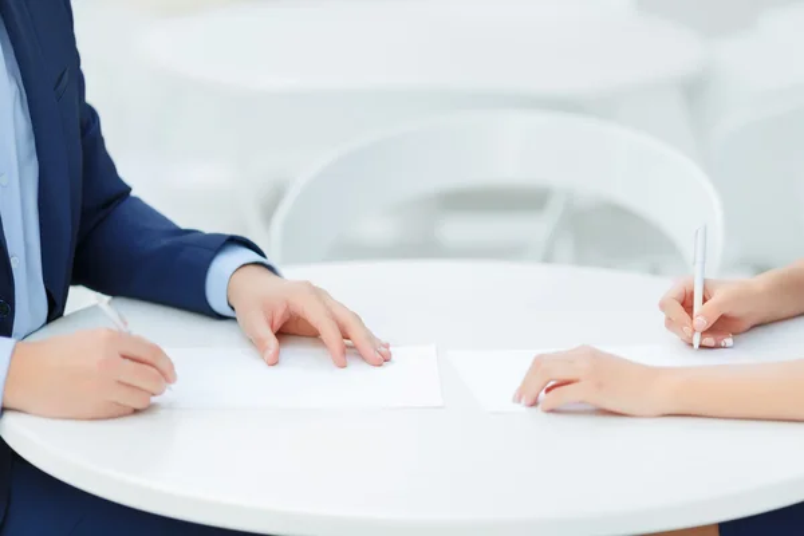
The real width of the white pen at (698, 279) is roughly 1cm.
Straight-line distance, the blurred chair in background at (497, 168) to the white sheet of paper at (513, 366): 81cm.
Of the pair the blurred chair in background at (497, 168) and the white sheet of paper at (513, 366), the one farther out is the blurred chair in background.
